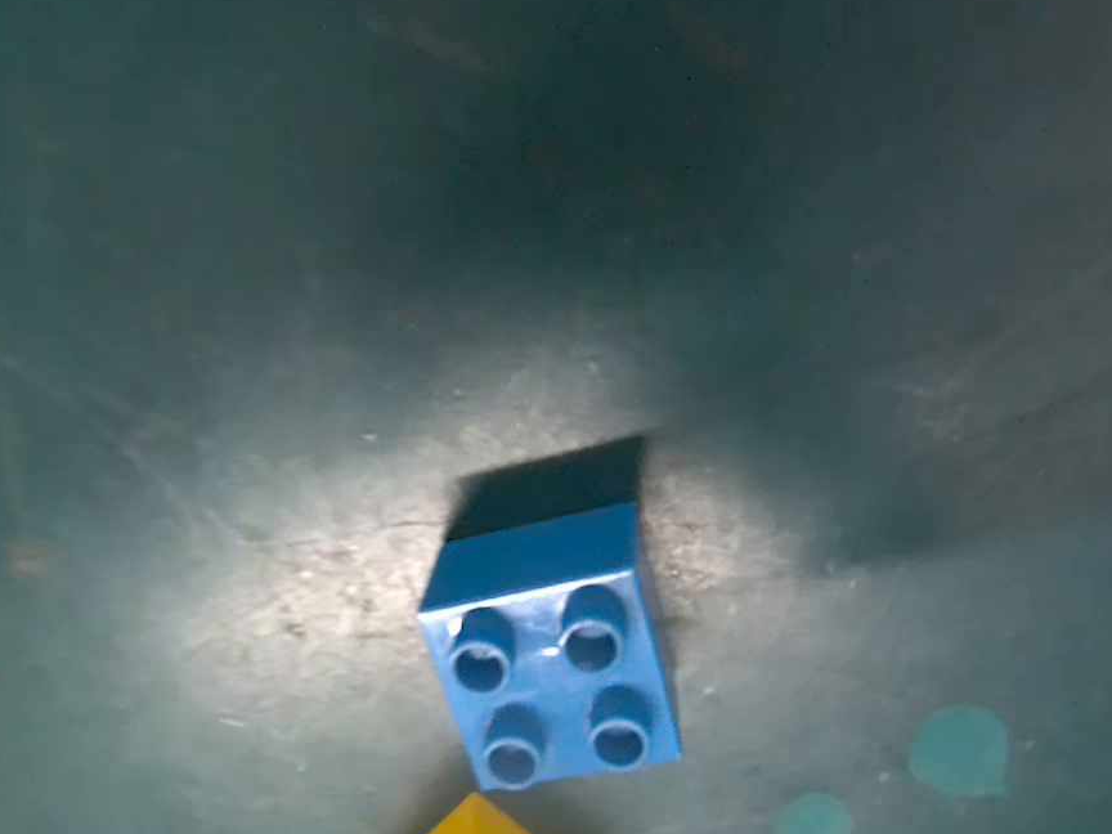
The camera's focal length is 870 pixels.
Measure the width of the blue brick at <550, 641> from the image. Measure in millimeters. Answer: I'd put it at 31 mm.
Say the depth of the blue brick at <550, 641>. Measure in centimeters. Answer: 12.4 cm from the camera.
